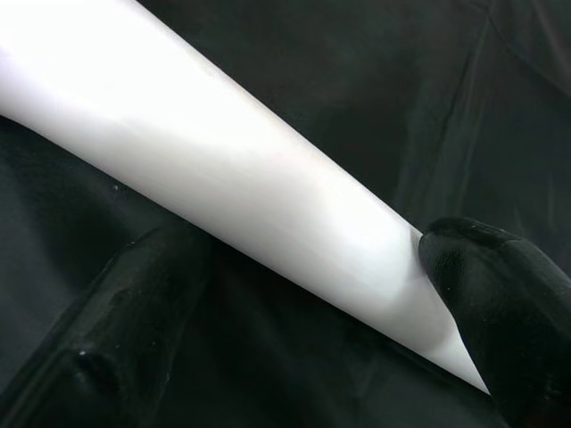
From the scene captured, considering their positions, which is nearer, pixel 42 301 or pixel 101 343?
pixel 101 343

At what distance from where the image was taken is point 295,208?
0.085 m

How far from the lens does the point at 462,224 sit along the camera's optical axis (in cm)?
8.7

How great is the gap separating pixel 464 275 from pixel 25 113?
0.307ft

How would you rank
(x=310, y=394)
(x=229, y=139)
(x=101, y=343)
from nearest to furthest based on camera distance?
(x=101, y=343) → (x=229, y=139) → (x=310, y=394)

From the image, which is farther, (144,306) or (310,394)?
(310,394)

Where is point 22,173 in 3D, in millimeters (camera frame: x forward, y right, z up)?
(88, -64, 10)

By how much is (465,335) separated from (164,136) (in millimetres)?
75

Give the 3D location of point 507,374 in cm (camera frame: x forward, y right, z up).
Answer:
(6.4, 3.9, -2.9)

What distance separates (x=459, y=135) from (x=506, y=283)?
0.122m

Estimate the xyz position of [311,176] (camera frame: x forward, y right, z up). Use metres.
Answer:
(0.088, 0.006, 0.009)

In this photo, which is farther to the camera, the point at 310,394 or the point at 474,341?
the point at 310,394

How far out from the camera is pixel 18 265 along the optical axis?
86mm

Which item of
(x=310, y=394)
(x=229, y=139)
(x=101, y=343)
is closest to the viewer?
(x=101, y=343)

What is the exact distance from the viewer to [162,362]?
0.224 feet

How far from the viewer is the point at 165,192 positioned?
0.264 ft

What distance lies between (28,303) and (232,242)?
5.0 centimetres

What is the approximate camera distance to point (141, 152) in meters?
0.075

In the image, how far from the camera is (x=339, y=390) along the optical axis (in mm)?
116

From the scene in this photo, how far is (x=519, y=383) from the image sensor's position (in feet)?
0.202

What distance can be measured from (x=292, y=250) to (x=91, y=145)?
0.050 meters

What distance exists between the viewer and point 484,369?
70 mm
